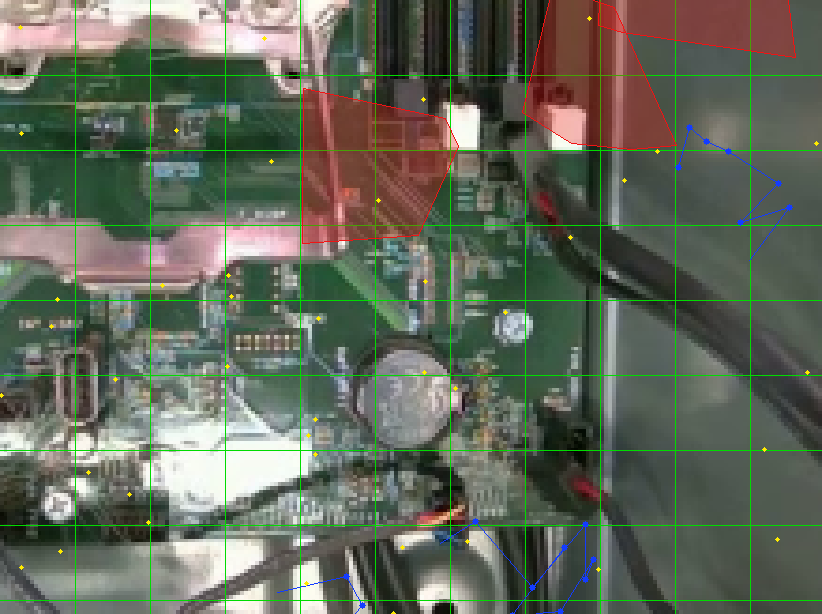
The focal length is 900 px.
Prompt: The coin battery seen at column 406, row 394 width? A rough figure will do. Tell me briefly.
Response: About 2 centimeters, judging by the image.

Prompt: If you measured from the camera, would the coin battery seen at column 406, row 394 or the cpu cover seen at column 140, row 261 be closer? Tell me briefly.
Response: Pretty sure it's the cpu cover.

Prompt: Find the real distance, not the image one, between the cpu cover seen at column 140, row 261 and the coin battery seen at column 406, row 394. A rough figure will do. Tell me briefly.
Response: Somewhere around 7 centimeters.

